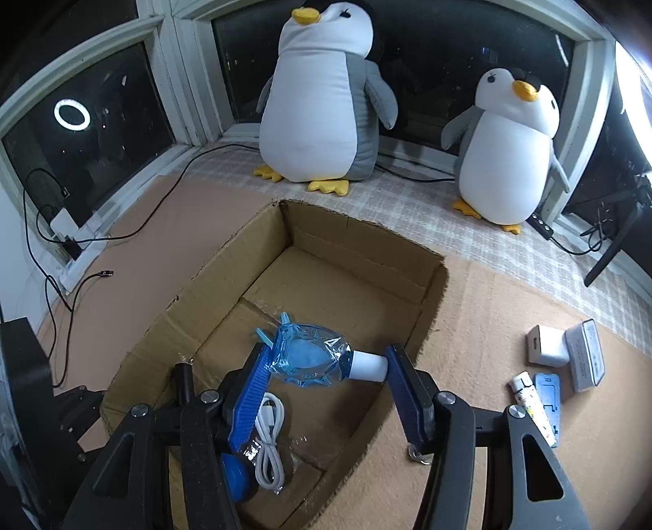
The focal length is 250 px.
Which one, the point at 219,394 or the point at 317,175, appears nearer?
the point at 219,394

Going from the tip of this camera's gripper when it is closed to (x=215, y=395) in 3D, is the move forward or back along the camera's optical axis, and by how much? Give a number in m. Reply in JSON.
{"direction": "back", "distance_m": 0.054}

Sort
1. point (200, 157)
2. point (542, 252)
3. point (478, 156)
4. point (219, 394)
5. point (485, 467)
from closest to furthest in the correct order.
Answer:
point (219, 394)
point (485, 467)
point (478, 156)
point (542, 252)
point (200, 157)

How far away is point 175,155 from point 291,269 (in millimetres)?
470

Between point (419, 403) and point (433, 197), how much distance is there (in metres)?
0.32

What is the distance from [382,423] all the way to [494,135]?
11.62 inches

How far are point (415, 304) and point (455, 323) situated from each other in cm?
4.4

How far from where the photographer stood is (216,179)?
1.252 ft

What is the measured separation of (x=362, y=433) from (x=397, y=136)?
429 millimetres

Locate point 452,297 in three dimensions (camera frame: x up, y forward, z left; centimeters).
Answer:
(-1.4, 22.7, -12.4)

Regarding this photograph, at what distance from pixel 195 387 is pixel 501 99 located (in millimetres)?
417

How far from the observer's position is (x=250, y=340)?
212 mm

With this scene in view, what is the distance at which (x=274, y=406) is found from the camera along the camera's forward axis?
0.558 feet

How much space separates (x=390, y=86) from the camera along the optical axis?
298 millimetres

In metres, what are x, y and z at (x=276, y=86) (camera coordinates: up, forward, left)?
(0.260, 0.253, 0.067)

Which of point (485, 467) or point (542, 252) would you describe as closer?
point (485, 467)

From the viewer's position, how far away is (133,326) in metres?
0.23

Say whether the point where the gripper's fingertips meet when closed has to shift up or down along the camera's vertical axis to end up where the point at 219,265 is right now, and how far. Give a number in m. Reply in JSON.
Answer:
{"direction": "up", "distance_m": 0.052}

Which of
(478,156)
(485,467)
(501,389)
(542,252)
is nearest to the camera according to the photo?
(485,467)

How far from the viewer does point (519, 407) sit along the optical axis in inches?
2.41

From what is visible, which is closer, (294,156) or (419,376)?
(419,376)

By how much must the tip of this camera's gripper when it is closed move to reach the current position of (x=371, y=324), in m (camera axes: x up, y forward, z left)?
(0.001, 0.081, -0.037)

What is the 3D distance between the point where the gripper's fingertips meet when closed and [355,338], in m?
0.08

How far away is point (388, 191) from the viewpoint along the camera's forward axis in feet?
1.07

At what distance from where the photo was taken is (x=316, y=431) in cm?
16.6

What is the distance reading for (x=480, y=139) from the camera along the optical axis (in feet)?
0.71

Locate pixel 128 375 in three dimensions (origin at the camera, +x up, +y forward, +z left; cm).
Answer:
(-7.4, 14.4, 15.8)
